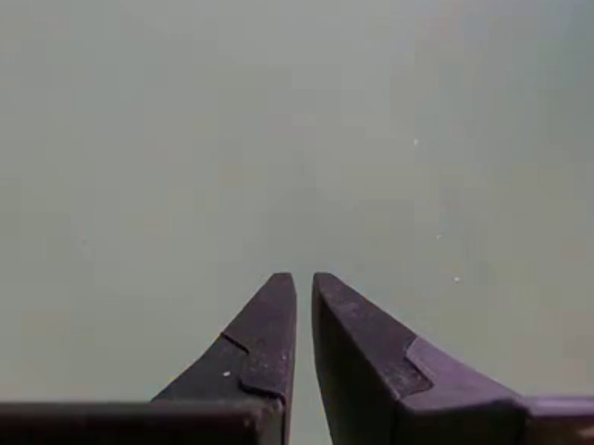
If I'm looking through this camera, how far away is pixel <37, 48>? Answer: 17.6 centimeters
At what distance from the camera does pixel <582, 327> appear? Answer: 17.1 centimeters
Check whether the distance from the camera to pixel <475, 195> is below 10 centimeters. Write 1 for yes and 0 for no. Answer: 0
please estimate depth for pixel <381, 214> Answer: 17.3 centimeters
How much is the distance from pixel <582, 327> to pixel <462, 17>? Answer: 11.6 centimeters
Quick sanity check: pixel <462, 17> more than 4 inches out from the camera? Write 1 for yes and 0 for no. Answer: 1
